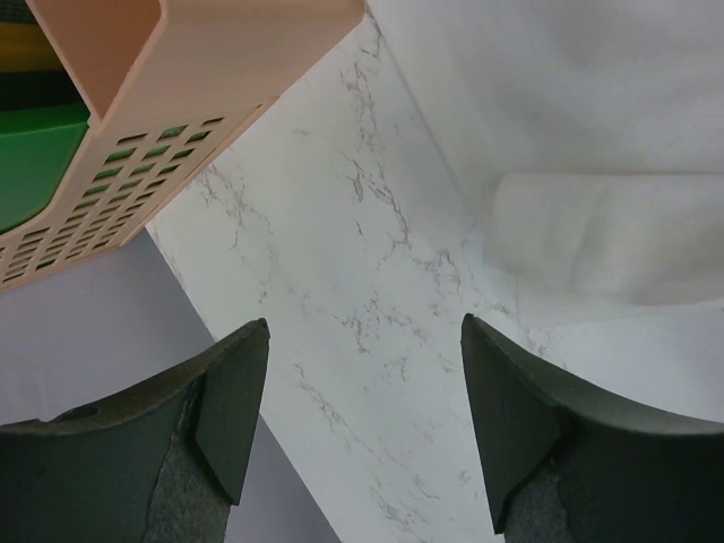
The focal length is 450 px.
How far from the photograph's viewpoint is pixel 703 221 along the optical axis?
5.45 inches

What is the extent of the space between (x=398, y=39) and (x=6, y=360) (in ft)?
1.155

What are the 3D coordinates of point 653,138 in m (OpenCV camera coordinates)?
(0.089, -0.042, 0.137)

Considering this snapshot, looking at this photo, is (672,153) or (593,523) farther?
(672,153)

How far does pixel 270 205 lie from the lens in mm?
255

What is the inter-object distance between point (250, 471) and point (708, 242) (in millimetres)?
398

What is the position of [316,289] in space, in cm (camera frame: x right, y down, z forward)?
(-3.1, 0.9, 26.4)

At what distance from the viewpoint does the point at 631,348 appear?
16.9 centimetres

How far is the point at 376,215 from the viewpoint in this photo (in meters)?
0.214

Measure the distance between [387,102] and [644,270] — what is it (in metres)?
0.118

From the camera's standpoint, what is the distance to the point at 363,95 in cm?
19.0

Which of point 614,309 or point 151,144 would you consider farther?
point 151,144

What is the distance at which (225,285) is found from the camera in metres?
0.322

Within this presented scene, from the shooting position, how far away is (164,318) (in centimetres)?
40.1

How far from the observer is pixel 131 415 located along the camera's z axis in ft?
0.229

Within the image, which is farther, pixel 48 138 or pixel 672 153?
pixel 48 138

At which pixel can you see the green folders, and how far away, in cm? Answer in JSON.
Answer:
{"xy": [34, 157], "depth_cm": 16.6}

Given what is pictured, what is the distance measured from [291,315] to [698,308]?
0.708 ft

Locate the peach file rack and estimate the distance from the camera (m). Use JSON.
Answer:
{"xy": [204, 80], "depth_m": 0.163}
